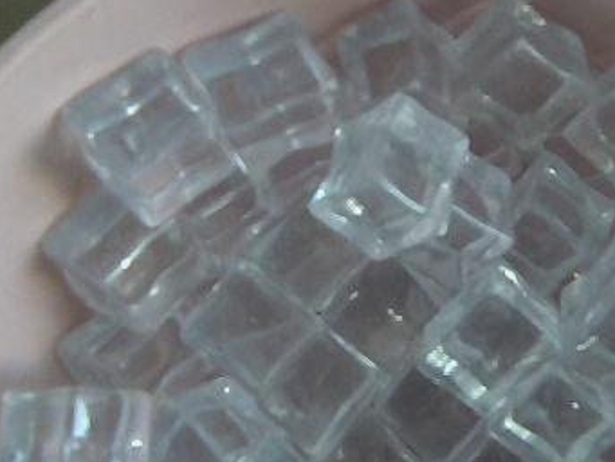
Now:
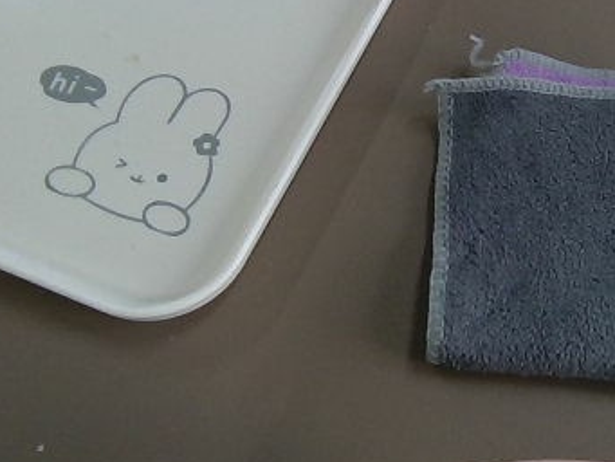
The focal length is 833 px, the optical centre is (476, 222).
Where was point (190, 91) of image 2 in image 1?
out of view
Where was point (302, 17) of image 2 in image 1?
out of view
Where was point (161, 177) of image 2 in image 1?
out of view
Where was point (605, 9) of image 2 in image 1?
out of view
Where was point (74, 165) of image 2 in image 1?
out of view
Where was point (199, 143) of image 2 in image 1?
out of view
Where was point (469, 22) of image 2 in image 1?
out of view
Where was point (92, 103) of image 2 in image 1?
out of view
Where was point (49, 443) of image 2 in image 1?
out of view
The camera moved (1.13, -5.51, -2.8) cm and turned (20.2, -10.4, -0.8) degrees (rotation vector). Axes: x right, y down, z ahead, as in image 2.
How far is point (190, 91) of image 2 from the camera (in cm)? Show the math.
In image 1: out of view, so can't triangulate
Depth: about 33.5 cm
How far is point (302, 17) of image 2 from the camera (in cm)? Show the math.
In image 1: out of view, so can't triangulate
Depth: about 35.2 cm
